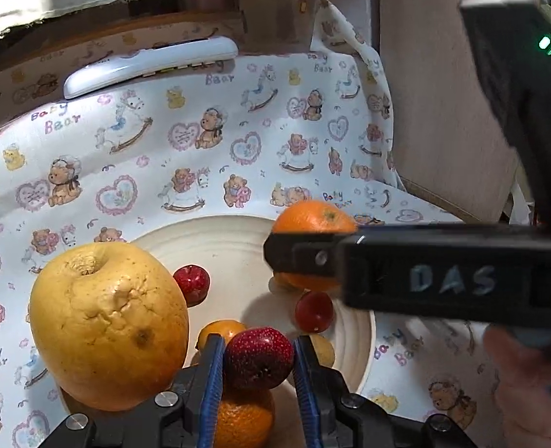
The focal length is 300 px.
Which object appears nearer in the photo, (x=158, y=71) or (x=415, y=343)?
(x=415, y=343)

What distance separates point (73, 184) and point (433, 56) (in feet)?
1.251

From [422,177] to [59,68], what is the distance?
0.445 metres

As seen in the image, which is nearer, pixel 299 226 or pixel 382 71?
pixel 299 226

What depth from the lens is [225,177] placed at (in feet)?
0.941

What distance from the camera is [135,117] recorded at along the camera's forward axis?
0.201 metres

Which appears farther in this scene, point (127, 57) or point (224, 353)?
point (127, 57)

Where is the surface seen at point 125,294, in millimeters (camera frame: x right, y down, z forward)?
(-62, 28, 110)

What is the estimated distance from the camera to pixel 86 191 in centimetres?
19.9

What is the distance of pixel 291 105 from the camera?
30.0cm

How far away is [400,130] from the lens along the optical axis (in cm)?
35.1

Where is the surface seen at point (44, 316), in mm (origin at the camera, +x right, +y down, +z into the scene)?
(-98, 36, 95)

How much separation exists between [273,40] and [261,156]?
13.3 cm

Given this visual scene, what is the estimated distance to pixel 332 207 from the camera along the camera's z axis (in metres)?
0.155

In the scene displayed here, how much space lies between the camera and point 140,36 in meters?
0.273

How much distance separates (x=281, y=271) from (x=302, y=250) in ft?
0.060

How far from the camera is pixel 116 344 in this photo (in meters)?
0.100
